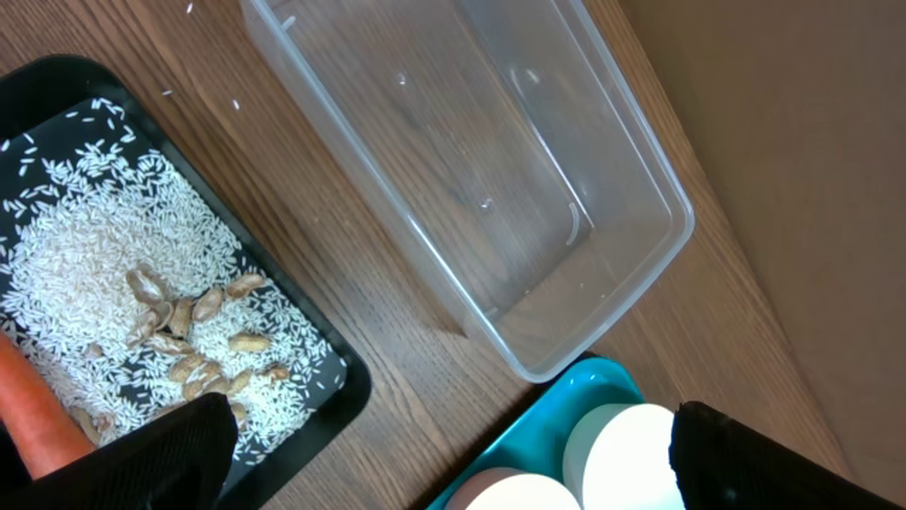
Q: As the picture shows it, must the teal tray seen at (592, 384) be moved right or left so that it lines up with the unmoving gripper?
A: Left.
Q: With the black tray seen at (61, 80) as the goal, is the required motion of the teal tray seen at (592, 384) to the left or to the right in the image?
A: Left.
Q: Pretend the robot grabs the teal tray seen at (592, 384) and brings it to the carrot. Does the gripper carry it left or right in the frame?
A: Left.
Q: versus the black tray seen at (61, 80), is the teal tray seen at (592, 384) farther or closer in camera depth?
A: Farther.
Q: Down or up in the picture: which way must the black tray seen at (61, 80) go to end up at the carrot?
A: Down.
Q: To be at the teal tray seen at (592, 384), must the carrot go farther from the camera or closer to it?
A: Farther.
